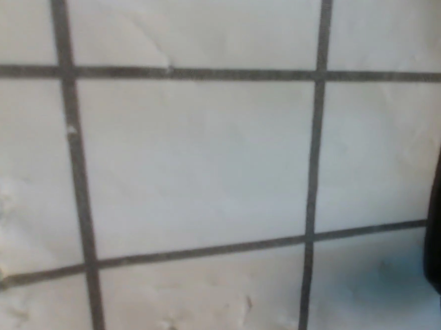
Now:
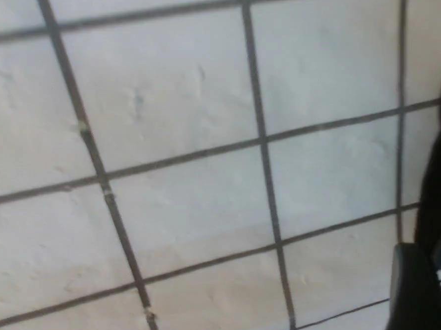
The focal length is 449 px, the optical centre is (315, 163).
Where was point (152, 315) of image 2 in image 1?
out of view
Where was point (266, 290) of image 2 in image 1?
out of view
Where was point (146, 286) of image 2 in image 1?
out of view
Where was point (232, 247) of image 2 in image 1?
out of view
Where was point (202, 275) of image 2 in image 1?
out of view
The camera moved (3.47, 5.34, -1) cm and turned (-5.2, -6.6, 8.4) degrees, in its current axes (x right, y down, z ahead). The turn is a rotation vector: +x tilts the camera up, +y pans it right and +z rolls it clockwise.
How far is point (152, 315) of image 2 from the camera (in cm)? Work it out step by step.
Match in image 1: out of view, so can't triangulate
Depth ≈ 14.9 cm
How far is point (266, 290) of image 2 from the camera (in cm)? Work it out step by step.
Match in image 1: out of view, so can't triangulate
Depth ≈ 15.8 cm
